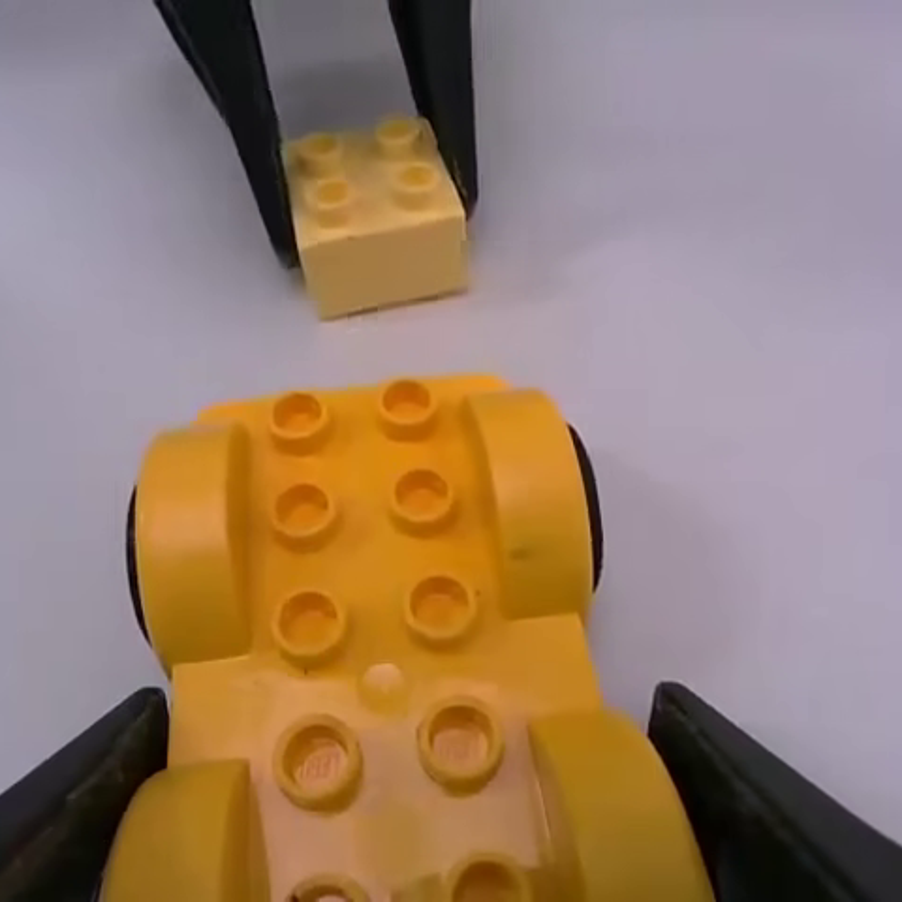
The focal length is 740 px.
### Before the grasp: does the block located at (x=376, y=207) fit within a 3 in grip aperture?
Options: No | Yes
Yes

